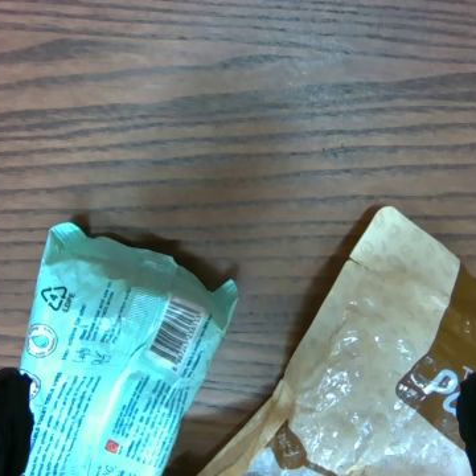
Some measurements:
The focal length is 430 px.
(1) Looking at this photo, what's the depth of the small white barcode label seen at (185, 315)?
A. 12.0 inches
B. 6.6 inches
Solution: B
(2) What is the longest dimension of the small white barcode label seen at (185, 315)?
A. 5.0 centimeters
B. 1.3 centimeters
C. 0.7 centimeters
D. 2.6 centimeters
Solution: D
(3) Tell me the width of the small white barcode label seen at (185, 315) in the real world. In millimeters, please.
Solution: 14 millimeters
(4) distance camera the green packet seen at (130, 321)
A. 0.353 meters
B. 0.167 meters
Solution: B
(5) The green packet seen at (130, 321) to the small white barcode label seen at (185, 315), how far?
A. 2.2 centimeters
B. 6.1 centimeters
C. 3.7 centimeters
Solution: A
